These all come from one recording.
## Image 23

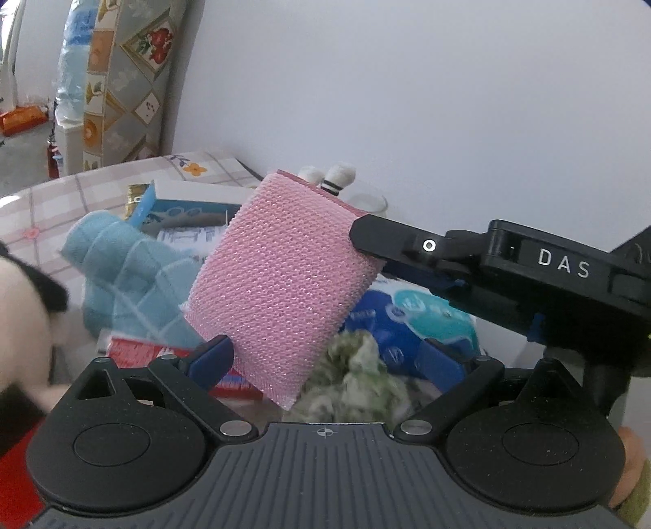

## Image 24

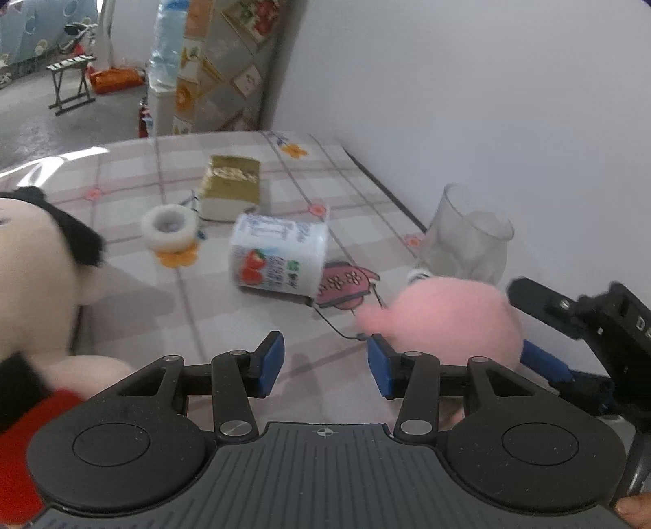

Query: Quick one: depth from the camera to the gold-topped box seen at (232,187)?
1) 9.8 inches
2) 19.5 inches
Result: 1
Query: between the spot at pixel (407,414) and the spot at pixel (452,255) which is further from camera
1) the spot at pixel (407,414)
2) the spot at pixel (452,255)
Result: 2
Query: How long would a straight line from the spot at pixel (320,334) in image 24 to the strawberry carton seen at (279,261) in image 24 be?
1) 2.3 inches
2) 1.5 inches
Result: 1
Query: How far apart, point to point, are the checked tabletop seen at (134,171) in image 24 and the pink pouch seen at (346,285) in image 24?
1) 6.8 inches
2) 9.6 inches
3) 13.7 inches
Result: 2
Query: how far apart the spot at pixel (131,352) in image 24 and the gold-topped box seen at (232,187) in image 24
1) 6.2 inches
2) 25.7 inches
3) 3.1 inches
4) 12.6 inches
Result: 1
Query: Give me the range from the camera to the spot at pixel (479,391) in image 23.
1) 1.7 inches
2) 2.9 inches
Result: 2
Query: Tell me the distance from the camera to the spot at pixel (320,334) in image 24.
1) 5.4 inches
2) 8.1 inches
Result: 2
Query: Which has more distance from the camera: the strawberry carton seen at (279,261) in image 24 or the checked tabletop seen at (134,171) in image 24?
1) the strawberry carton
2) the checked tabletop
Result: 2
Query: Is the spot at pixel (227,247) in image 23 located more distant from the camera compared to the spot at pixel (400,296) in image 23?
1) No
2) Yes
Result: 1
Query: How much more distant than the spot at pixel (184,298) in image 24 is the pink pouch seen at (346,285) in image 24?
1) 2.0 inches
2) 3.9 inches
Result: 1
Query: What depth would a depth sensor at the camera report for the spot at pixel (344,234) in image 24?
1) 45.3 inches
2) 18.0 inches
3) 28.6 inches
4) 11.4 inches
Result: 4
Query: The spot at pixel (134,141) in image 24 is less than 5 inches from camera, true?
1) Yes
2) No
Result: 2
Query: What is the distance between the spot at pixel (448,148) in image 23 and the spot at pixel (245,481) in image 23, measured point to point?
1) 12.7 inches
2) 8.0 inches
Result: 1
